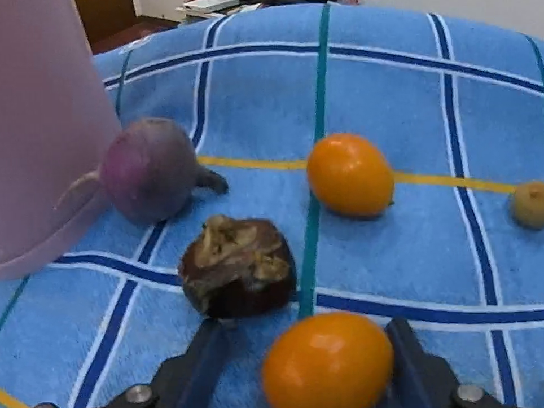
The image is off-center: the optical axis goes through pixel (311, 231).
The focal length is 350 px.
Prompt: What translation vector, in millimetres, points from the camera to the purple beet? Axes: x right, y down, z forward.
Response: [-66, -30, 136]

